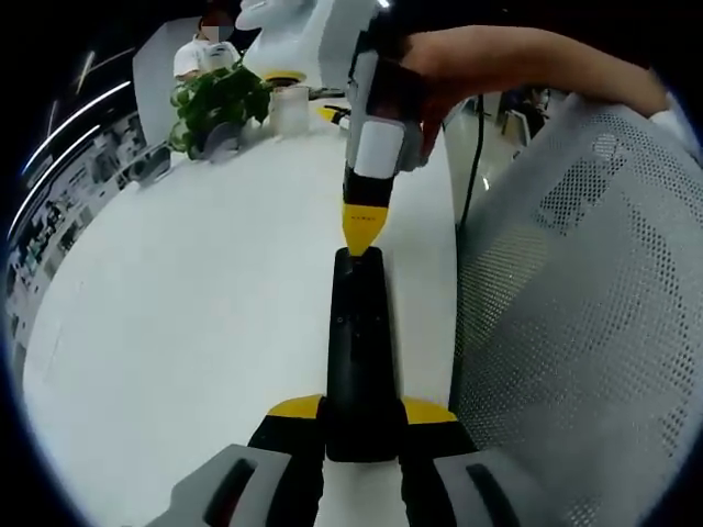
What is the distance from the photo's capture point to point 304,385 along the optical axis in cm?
12.5

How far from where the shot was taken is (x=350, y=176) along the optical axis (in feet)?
0.378

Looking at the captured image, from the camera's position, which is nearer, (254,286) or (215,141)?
(254,286)

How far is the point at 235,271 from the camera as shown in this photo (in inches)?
7.20

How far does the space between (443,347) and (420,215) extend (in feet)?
0.477

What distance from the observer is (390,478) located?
0.090 metres

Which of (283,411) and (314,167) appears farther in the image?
(314,167)

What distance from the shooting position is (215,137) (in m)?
0.347

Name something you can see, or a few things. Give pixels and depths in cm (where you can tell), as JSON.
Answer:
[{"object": "white cup", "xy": [290, 109], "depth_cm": 38.9}, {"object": "slim black remote control", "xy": [358, 329], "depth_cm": 13.4}, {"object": "black cable", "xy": [475, 164]}, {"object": "white table", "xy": [199, 318], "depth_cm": 15.1}, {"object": "potted plant", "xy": [218, 105]}]

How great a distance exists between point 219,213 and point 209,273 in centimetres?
11.2

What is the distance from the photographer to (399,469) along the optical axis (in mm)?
94

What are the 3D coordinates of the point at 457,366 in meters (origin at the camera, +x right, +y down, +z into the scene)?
(0.066, 0.060, 0.146)

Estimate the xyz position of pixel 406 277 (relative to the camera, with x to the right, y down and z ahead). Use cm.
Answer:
(3.4, -0.3, 17.9)

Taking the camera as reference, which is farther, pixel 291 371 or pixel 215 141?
pixel 215 141

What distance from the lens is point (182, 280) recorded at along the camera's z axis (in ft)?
0.579

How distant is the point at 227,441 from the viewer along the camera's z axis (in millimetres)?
96

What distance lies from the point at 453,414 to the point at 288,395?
0.092m

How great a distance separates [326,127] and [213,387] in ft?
1.968
